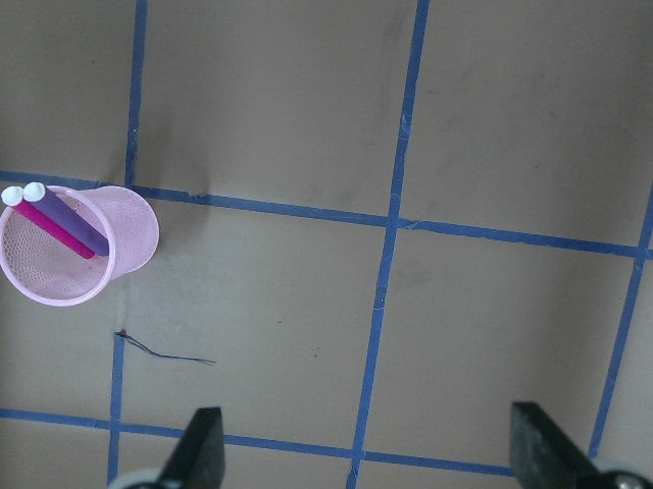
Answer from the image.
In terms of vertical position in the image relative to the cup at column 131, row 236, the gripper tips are further down.
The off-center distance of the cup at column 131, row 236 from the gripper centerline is 17.5 centimetres left.
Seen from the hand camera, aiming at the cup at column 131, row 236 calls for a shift up.
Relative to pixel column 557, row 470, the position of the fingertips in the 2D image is higher.
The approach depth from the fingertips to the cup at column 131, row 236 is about 23.5 centimetres.
